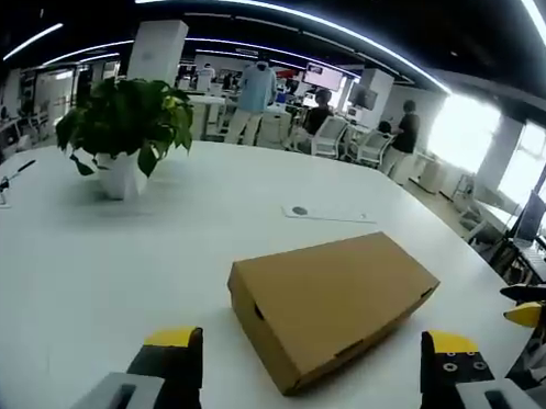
- Work out how far the spot at column 155, row 316 is from the camera's viewpoint.
- 0.27 m
- Find the depth of the spot at column 475, row 117.
- 2.91 m
- What's the depth of the spot at column 336, row 303 in this frame?
- 0.24 m
- I'm wondering how far the spot at column 402, row 195 is from the spot at column 447, row 86.
- 4.52 m
- Of the spot at column 447, row 86 and the spot at column 184, row 54, which one is farther from the camera?
- The spot at column 184, row 54
- camera to the spot at column 255, row 41 distance pls
- 4.60 m
- Compute the depth of the spot at column 402, row 195 in camera coordinates.
- 0.94 m
- Based on this photo, what's the distance between the spot at column 336, row 303 and the spot at column 255, row 41?
- 5.99 m
